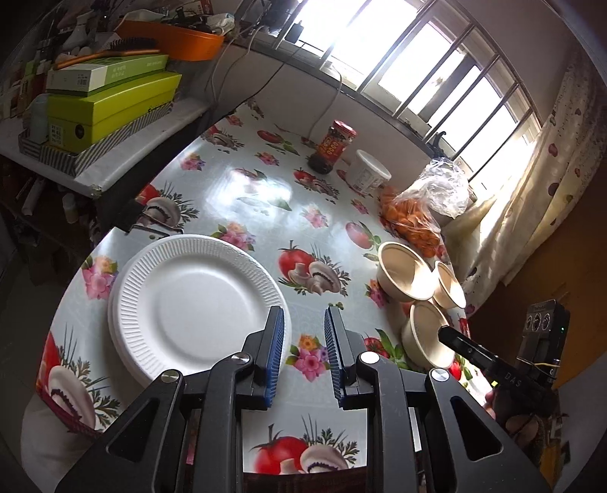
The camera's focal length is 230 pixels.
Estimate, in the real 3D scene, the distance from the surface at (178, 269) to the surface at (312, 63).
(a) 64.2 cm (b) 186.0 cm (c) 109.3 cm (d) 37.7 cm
(a)
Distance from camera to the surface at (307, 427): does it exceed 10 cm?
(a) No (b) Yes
(b)
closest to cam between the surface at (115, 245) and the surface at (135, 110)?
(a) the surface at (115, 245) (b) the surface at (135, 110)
(a)
